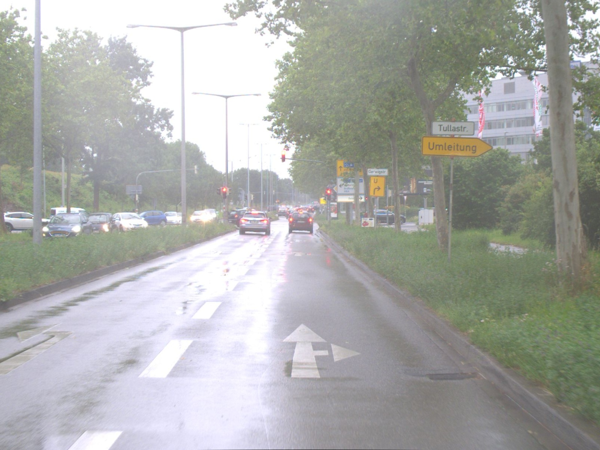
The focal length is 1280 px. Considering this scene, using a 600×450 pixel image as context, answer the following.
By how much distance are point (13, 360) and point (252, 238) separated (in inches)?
2583

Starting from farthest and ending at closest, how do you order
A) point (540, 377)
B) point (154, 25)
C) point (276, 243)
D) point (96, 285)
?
point (276, 243) → point (154, 25) → point (96, 285) → point (540, 377)

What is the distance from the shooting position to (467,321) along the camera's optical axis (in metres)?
14.8

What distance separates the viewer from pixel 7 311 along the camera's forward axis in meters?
18.4

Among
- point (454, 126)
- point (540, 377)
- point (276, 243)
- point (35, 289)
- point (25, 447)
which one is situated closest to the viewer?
point (25, 447)

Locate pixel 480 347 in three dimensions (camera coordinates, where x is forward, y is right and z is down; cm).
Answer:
(1303, 183, 124)

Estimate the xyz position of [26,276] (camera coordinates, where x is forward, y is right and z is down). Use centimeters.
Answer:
(2085, -443, 83)

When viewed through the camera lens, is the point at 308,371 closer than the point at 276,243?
Yes

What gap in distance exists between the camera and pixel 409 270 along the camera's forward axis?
916 inches

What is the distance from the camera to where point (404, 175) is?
4846 centimetres

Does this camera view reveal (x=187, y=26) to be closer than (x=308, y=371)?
No

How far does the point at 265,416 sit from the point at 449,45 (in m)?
20.3

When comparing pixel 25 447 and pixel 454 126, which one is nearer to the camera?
pixel 25 447

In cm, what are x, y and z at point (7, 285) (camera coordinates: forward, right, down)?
(1904, -433, 89)

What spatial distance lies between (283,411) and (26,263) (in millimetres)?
13773

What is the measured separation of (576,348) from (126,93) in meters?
71.2

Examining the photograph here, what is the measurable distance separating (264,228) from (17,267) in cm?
5855

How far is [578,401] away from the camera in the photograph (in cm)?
863

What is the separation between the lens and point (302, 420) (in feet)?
30.1

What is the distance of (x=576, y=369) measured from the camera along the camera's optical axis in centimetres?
898

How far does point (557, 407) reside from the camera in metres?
9.20

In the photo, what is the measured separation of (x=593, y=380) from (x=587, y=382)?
1.04 ft

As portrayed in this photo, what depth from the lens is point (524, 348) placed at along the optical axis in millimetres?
10965
